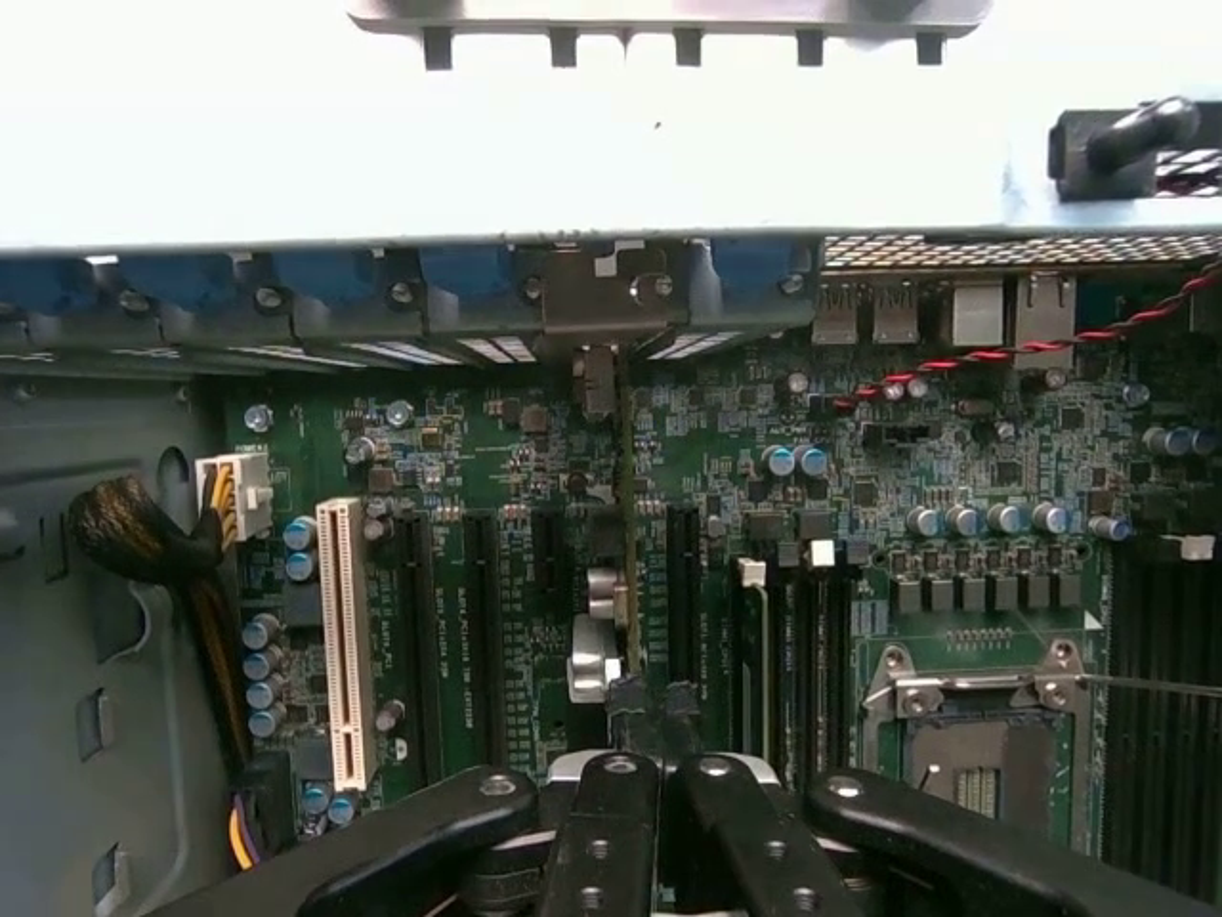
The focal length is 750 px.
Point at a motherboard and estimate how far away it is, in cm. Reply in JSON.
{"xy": [871, 577], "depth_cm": 23.6}
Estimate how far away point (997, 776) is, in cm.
24.2
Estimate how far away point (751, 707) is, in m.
0.23
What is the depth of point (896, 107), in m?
0.08
